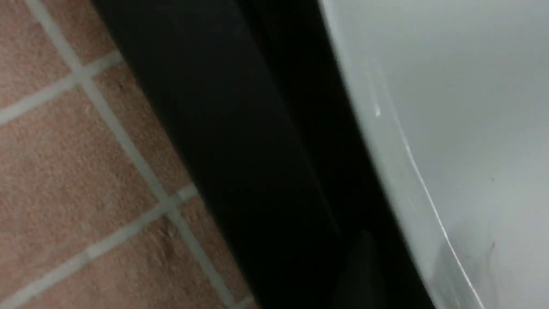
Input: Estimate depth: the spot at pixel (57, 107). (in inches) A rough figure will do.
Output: 4
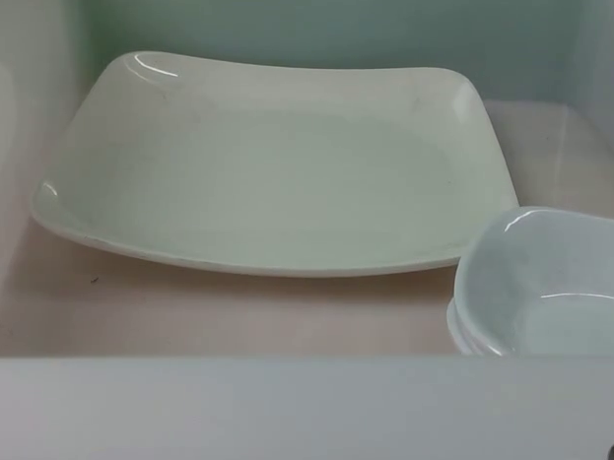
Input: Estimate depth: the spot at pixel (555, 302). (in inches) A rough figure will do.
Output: 14
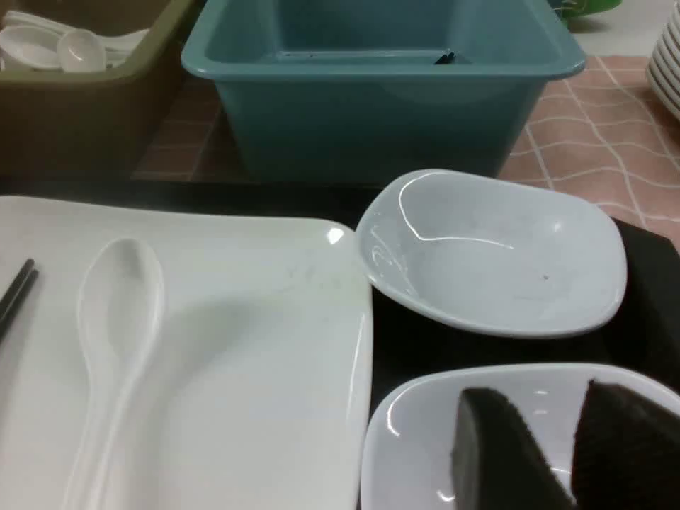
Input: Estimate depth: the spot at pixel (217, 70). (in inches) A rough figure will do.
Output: 14
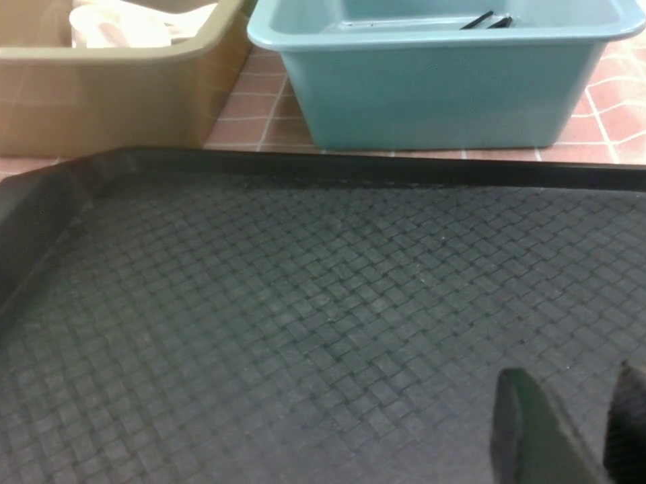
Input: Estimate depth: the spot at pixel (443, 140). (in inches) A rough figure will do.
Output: 17
